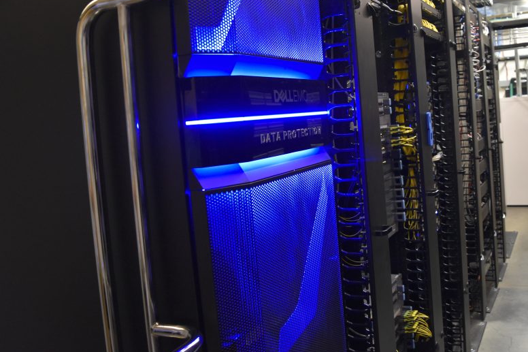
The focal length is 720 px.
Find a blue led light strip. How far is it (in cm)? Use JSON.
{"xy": [251, 118], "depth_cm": 267.7}
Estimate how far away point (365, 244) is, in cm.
308.3
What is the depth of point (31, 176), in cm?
266.2
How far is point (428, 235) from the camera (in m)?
3.54
